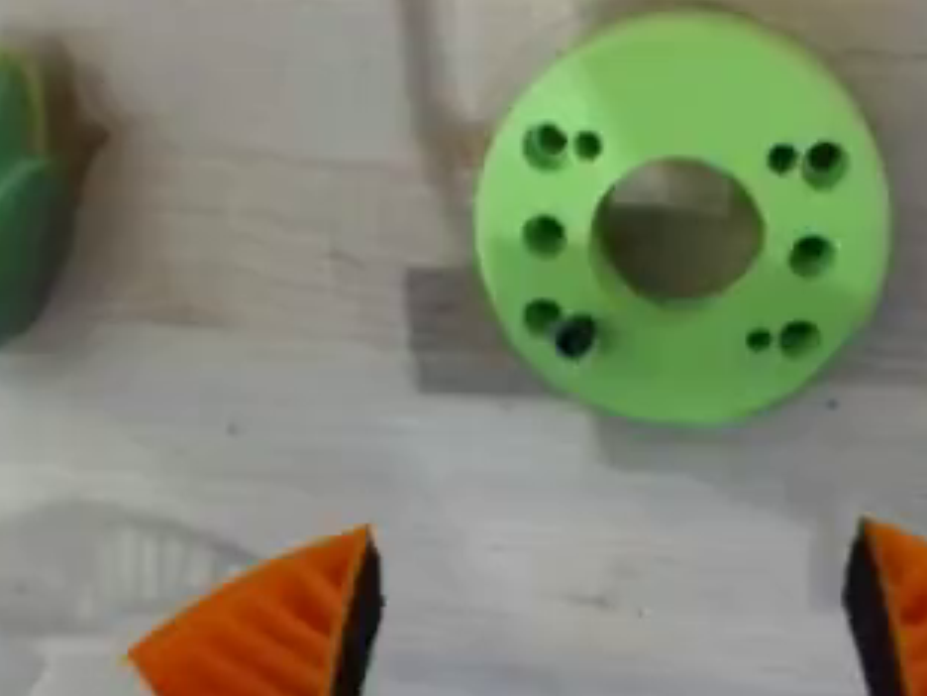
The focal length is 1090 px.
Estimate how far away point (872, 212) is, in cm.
22.5
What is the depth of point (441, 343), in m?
0.276
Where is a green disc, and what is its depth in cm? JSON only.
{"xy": [687, 87], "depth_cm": 21.7}
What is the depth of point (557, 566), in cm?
30.8
